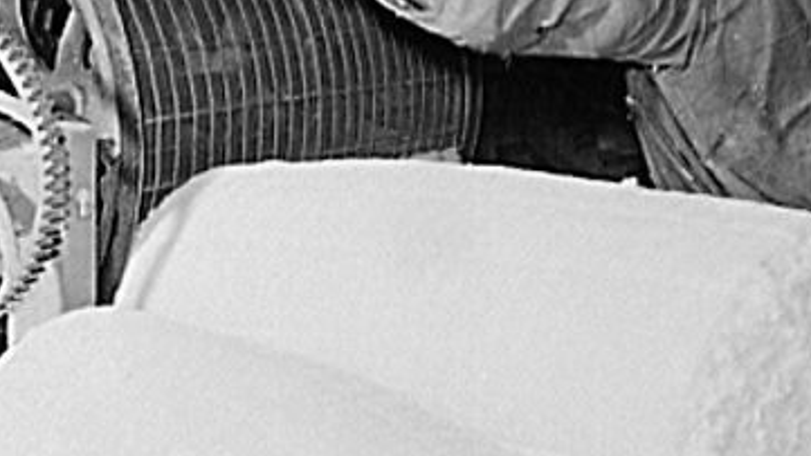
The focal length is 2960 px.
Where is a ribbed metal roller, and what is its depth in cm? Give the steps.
Pixel: (284, 79)
Opposite edges: (135, 79), (477, 84)
Span in the image = √((477 − 135)² + (84 − 79)²) = 342 px
True span ≈ 44.5 cm
Distance = focal length × true span ÷ span in the image = 2960 × 44.5 ÷ 342 = 385.1 cm
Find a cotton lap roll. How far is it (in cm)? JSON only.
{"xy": [636, 351], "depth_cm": 308.7}
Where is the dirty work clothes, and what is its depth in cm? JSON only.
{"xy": [663, 23], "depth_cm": 376.6}
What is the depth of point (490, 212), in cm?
333.6
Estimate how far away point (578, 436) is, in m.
3.11
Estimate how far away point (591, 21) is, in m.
3.68
